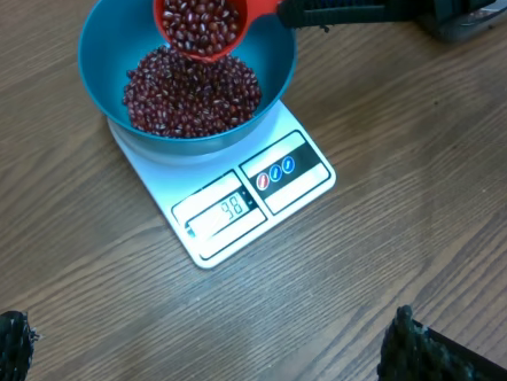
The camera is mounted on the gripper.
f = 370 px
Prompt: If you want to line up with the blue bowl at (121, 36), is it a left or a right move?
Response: left

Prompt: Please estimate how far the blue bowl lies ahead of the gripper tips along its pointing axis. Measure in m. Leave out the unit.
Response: 0.278

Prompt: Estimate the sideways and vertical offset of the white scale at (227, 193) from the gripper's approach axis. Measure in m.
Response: right: 0.014, down: 0.068

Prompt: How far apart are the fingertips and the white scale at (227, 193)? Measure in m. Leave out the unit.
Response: 0.242

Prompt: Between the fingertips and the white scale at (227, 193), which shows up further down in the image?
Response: the fingertips

